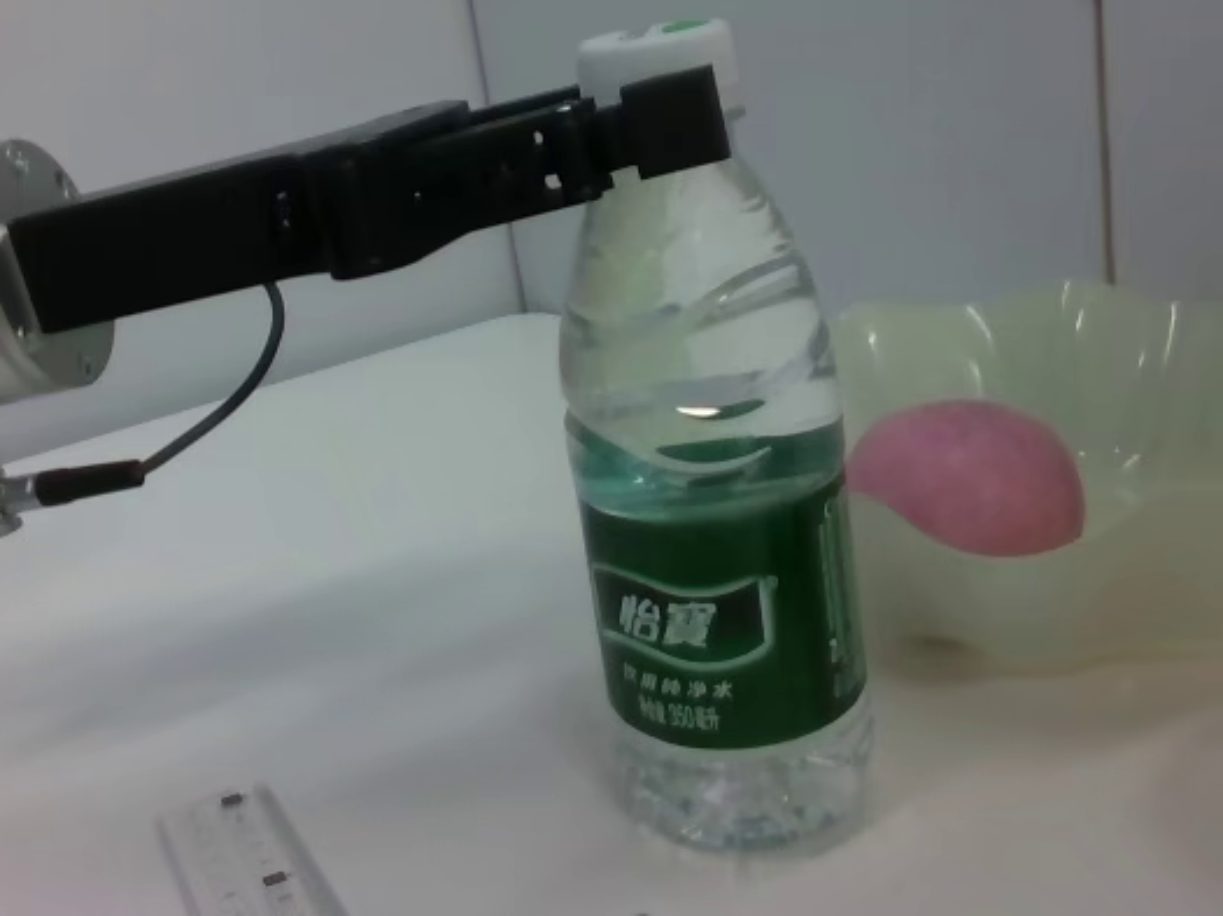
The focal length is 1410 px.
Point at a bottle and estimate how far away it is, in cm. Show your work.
Position in the image: (697, 362)
Opposite edges: (583, 526), (841, 489)
Size in pixels = sqrt((841 - 583)^2 + (526 - 489)^2) = 261 px
True size ≈ 5.6 cm
Depth = focal length * true size / size in pixels = 1410 * 5.6 / 261 = 30.3 cm
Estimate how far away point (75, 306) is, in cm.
28.0
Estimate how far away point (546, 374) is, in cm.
72.4
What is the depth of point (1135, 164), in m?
0.51
